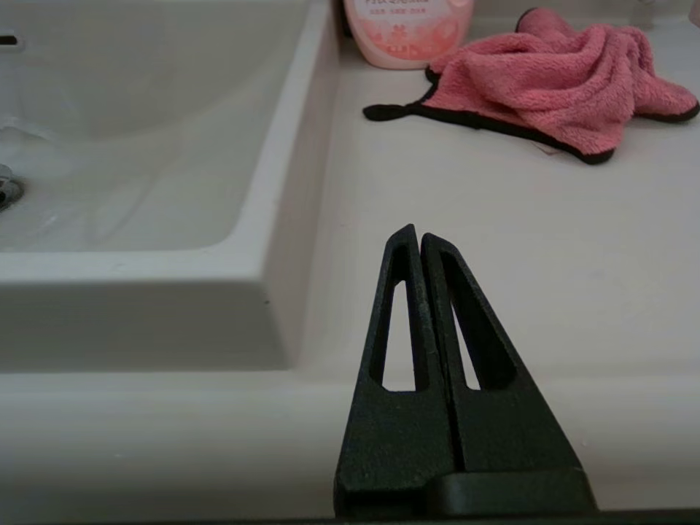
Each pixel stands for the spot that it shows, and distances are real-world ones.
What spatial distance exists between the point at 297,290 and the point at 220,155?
20.8 centimetres

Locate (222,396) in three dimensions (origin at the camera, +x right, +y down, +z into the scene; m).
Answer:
(-0.050, 0.053, 0.187)

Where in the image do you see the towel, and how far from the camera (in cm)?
(555, 80), 28.9 cm

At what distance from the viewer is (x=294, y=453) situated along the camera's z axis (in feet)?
0.571

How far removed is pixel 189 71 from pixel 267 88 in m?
0.078

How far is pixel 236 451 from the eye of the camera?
0.177 metres

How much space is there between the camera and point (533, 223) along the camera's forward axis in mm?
254

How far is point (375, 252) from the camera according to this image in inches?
9.71

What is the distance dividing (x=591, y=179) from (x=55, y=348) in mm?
291

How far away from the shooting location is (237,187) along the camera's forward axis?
341mm

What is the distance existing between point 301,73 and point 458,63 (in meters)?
0.132

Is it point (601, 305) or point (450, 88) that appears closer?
point (601, 305)

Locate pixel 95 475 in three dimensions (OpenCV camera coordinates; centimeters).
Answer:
(-9.4, 7.9, 18.0)

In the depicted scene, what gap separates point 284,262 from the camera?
19.2 cm

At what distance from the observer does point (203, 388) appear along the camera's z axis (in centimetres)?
19.1

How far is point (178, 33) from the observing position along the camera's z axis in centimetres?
40.8

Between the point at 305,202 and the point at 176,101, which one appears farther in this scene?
the point at 176,101

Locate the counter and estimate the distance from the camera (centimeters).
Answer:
[650,255], 23.0 centimeters

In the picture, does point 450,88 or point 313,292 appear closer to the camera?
point 313,292
